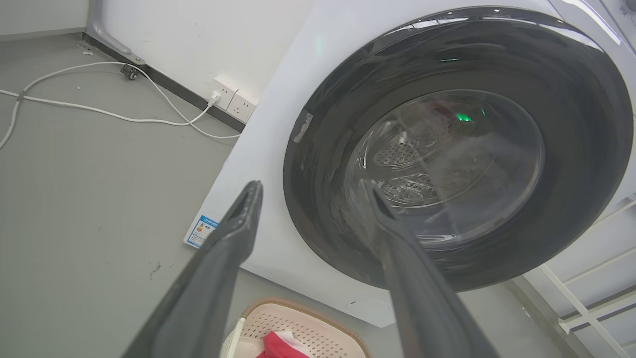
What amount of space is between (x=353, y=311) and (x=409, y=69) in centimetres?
63.4

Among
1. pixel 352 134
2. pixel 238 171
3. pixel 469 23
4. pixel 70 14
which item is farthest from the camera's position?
pixel 70 14

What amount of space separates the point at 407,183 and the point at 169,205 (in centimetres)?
60.0

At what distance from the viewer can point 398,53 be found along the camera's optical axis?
0.279 m

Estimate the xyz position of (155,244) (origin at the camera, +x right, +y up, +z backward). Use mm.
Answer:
(-375, -170, -556)

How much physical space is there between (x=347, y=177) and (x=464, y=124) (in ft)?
0.660

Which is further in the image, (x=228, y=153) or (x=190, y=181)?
(x=228, y=153)

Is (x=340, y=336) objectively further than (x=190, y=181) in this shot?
No

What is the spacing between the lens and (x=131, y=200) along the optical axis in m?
0.598

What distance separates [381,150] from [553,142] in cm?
23.9

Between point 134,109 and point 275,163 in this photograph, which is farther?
point 134,109

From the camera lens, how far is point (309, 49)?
303mm

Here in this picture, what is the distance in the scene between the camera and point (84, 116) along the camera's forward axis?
68.9 centimetres

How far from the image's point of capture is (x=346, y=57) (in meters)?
0.302

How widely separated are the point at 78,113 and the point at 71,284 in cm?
52.6

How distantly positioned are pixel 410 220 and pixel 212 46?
2.954 ft

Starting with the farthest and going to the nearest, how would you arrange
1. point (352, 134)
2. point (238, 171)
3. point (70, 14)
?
point (70, 14)
point (238, 171)
point (352, 134)

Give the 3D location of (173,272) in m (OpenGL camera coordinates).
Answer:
(-0.318, -0.226, -0.533)

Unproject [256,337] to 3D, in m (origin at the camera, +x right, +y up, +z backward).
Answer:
(-0.131, -0.360, -0.517)

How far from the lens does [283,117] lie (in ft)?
1.175

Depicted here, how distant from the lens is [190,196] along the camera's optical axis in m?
0.704

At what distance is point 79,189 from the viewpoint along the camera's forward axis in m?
0.547

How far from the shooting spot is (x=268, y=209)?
1.545 feet
